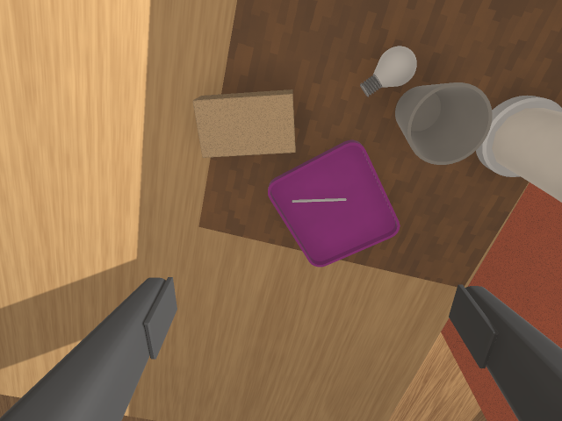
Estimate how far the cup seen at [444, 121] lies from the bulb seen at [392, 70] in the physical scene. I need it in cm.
8.9

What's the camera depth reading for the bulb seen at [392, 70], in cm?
33.8

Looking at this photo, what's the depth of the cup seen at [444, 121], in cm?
37.4

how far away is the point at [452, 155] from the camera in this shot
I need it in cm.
33.3

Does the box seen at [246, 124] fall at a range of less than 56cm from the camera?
Yes.

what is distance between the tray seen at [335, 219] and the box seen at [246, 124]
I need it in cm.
17.3

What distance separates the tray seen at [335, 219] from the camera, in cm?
44.9

